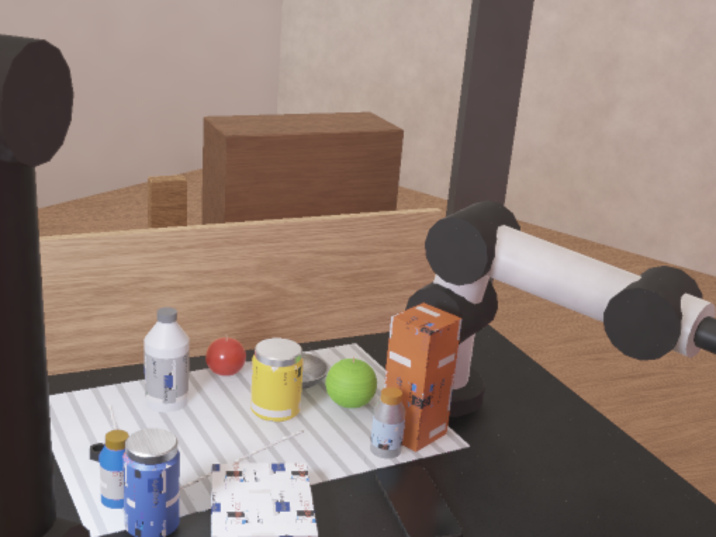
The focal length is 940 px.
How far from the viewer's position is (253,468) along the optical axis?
1.26 m

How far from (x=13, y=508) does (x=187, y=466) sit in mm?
520

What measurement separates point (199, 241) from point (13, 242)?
1064 mm

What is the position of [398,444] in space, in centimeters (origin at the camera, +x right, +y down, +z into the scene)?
(5.9, 25.6, 136.6)

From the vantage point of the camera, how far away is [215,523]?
1150 mm

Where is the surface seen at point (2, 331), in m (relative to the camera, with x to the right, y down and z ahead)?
(-0.279, 0.049, 0.732)

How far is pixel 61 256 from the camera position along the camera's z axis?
167.3cm

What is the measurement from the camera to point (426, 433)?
1395 millimetres

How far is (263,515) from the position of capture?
3.851 ft

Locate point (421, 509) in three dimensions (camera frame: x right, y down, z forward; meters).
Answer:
(0.083, 0.319, 1.250)

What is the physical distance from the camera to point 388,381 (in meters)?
1.39

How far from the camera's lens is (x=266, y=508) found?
46.75 inches

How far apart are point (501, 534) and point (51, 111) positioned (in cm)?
81.7

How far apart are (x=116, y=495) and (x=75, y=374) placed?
0.37 m

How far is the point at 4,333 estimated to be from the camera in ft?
2.41

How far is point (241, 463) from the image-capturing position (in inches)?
52.18
